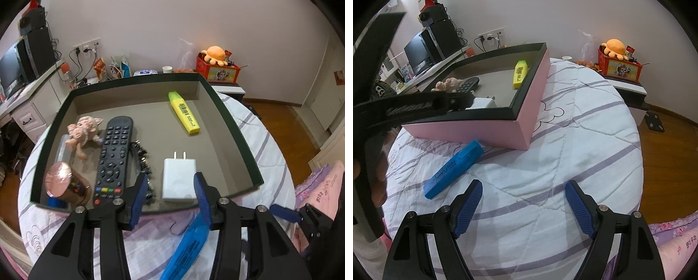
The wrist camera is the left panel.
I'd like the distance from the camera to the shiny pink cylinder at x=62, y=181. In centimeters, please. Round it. Its depth is about 11 cm.
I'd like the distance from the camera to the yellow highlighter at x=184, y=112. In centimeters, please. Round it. Its depth is about 23 cm.
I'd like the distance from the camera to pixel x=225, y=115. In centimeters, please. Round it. Its depth is about 18 cm.
